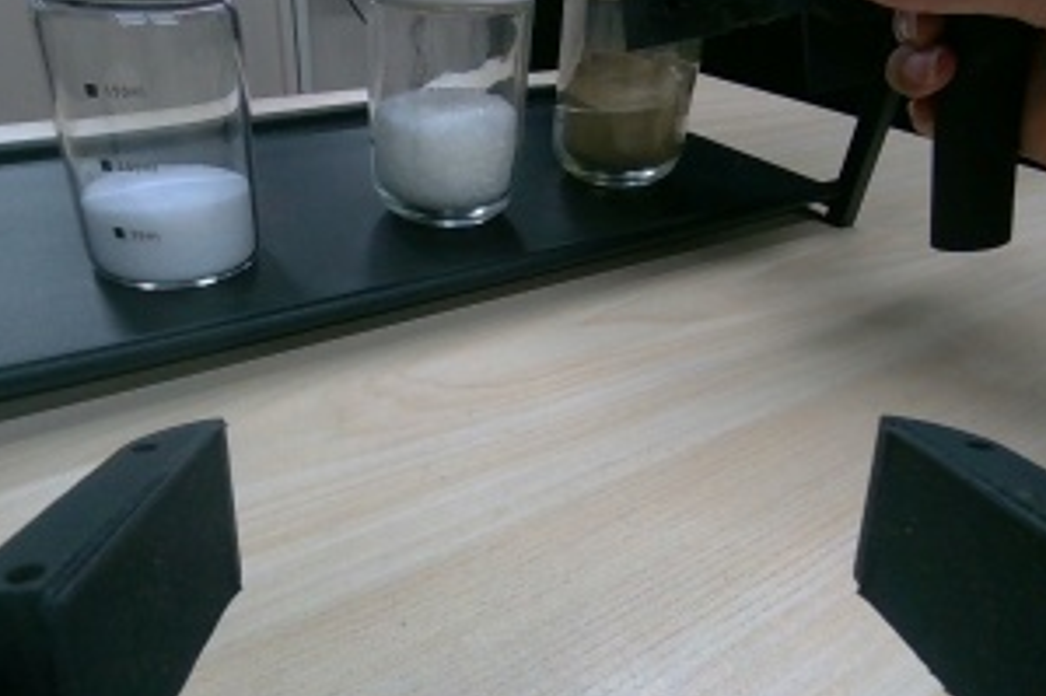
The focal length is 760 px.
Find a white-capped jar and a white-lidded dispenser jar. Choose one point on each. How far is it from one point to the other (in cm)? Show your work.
White-capped jar: pixel (624, 89), depth: about 31.1 cm
White-lidded dispenser jar: pixel (446, 22), depth: about 24.9 cm
Gap across the image: about 7.0 cm
Depth gap = 31.1 - 24.9 = 6.2 cm
Straight-line distance = sqrt(gap across the image^2 + depth gap^2) = sqrt(7.0^2 + 6.2^2) = 9.4 cm
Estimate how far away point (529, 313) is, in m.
0.267
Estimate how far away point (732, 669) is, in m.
0.150
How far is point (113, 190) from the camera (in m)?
0.226
